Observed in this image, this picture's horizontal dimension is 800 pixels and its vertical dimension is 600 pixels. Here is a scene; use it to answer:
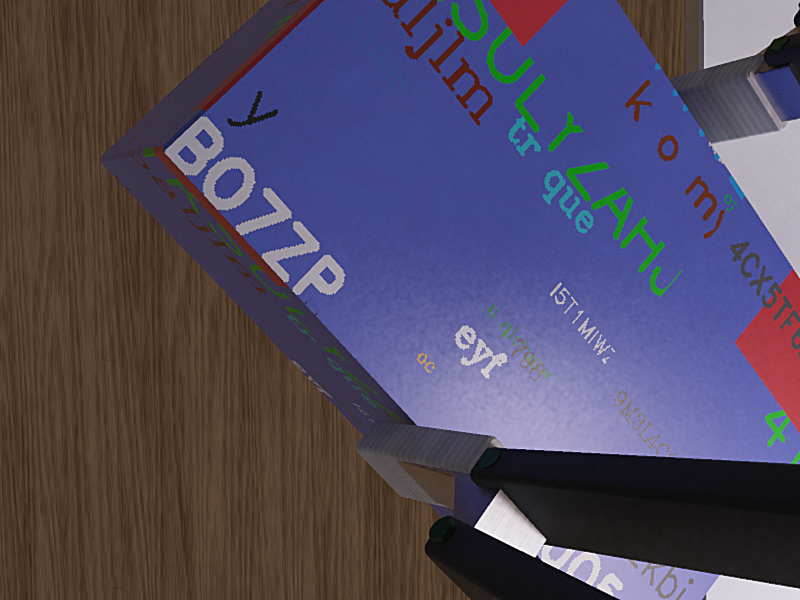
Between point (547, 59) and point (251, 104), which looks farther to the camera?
point (547, 59)

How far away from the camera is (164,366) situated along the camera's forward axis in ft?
4.951

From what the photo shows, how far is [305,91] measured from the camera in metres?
0.190

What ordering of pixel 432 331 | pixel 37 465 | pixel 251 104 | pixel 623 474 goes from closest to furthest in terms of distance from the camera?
pixel 623 474 < pixel 251 104 < pixel 432 331 < pixel 37 465

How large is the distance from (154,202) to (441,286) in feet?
0.216

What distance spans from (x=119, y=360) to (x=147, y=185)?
134.7cm

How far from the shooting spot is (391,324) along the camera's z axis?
203 mm

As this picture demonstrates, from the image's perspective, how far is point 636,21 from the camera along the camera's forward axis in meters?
1.481

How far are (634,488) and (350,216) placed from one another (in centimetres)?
7.7

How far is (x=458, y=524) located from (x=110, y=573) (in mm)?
1469

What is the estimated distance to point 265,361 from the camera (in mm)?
1509

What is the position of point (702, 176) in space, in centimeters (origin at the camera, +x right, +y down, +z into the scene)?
(6.8, -2.8, 23.4)

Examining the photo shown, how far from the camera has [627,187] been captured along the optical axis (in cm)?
22.5

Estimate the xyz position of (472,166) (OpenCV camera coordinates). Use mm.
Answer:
(14, -27, 207)

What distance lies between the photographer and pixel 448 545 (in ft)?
0.554

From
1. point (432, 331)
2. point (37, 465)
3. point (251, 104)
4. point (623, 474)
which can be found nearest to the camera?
point (623, 474)

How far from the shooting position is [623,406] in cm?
23.0

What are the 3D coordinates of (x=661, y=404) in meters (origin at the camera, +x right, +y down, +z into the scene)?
(0.059, 0.024, 0.235)

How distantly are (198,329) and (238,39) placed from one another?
1.309 meters

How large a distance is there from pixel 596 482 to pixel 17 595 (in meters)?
1.550

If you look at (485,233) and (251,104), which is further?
(485,233)

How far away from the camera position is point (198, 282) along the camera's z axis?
4.929 feet
